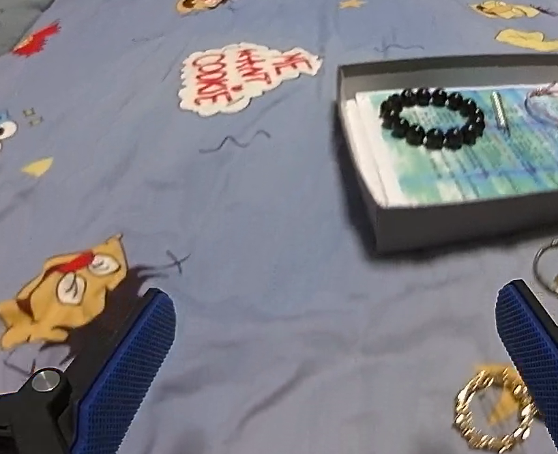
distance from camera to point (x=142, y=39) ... 51.9 cm
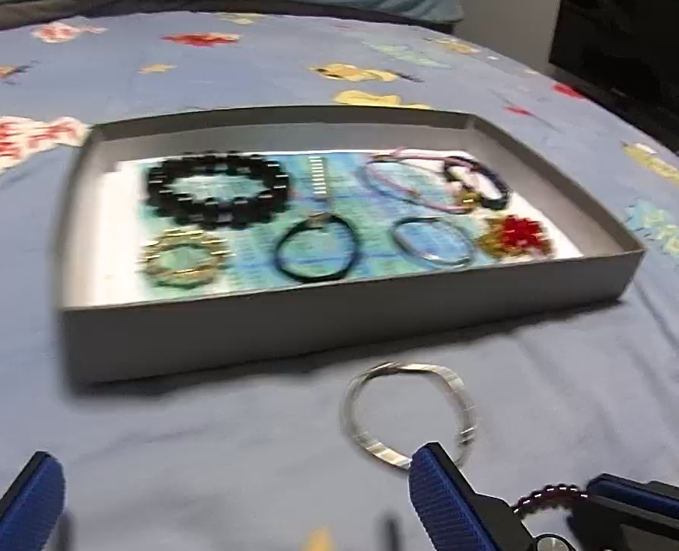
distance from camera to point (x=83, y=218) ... 20.4 cm
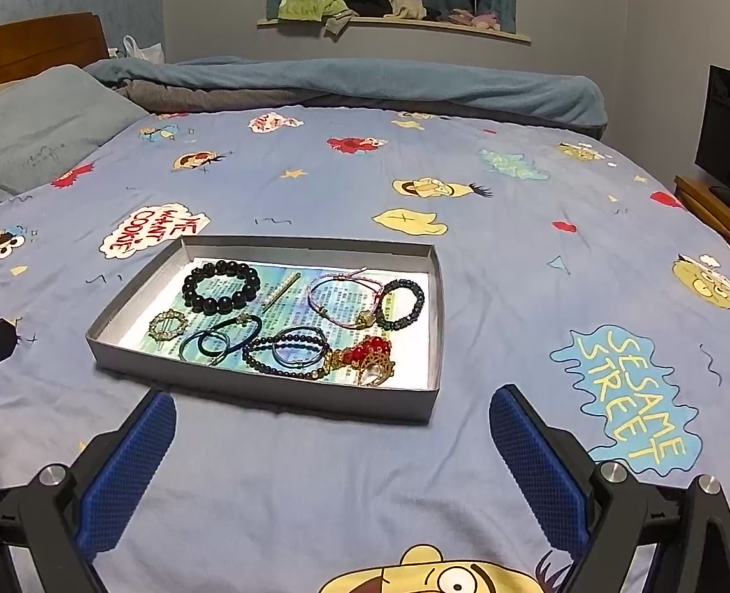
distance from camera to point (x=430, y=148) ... 79.0 cm
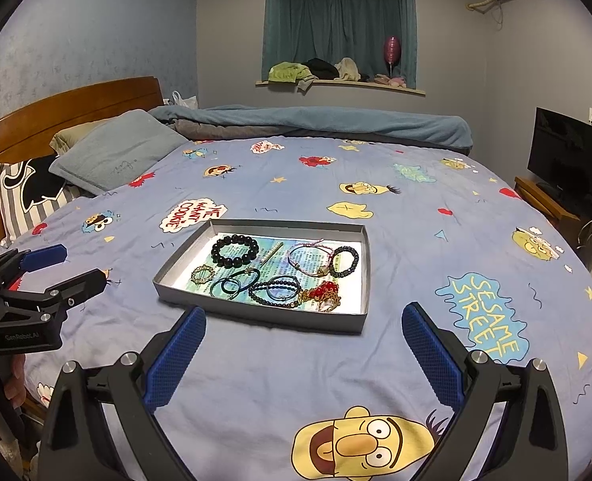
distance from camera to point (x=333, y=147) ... 99.0 cm
